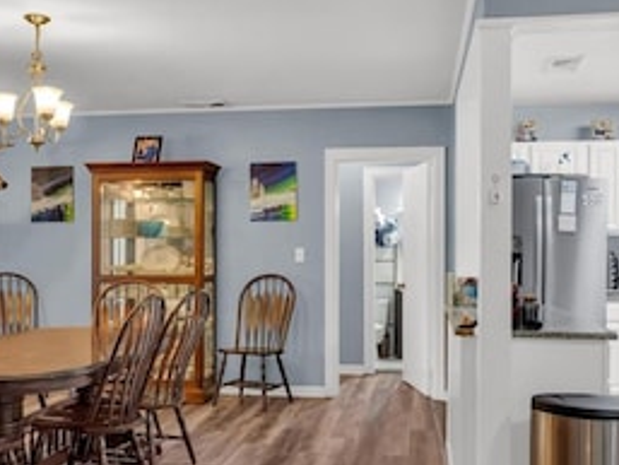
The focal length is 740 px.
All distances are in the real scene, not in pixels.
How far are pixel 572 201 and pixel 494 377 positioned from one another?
2.16m

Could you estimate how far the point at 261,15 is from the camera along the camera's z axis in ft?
12.8

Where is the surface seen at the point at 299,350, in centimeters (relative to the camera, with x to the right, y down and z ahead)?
(-8, 100, 624)

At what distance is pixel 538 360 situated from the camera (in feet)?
9.99

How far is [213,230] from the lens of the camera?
20.7ft

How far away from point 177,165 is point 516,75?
2.69 m

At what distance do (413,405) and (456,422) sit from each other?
217cm

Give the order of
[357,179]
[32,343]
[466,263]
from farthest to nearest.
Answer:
1. [357,179]
2. [466,263]
3. [32,343]

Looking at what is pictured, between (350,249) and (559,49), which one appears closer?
(559,49)

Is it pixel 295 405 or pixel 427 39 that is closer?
pixel 427 39

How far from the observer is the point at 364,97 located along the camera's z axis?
5.94m

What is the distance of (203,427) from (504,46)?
10.6 feet

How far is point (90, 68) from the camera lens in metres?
4.95

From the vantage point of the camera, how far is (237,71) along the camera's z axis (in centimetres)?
507

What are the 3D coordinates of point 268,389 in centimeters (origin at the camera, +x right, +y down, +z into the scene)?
(-33, 128, 600)

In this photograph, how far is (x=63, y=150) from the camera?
6596 millimetres

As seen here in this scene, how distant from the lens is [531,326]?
3222mm

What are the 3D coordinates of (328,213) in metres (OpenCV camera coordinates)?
(0.16, -0.16, 6.23)

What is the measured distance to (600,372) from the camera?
9.94ft

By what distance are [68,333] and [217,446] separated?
114 centimetres

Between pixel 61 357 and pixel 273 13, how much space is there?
2005 millimetres

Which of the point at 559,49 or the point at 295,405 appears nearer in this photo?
the point at 559,49

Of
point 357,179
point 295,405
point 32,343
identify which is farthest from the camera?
point 357,179
